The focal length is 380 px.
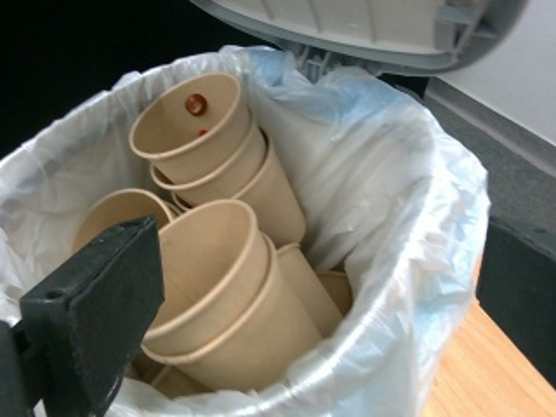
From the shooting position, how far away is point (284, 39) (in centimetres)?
23.8

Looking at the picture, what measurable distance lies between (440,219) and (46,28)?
3.559ft

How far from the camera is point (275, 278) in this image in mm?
159

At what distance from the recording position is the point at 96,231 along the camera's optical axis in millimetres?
229

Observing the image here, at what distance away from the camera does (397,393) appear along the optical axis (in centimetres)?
13.0

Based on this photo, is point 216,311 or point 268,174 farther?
point 268,174

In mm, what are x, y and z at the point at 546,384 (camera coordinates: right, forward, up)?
(237, 325, -156)

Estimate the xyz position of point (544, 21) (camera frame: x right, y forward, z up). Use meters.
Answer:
(0.854, 1.176, 0.598)

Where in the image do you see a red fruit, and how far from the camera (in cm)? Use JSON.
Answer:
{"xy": [197, 105], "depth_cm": 24.5}

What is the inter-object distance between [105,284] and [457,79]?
5.789 feet

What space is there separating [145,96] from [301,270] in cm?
14.6

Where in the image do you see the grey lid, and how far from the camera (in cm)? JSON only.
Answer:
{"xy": [372, 26], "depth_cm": 18.4}

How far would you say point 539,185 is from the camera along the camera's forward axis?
1.29 m

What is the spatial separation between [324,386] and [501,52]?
1.59 m

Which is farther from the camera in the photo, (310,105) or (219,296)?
(310,105)

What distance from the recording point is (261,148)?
0.734 feet

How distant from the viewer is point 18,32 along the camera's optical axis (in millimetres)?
927

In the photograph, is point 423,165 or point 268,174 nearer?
point 423,165

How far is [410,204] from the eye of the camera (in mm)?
162
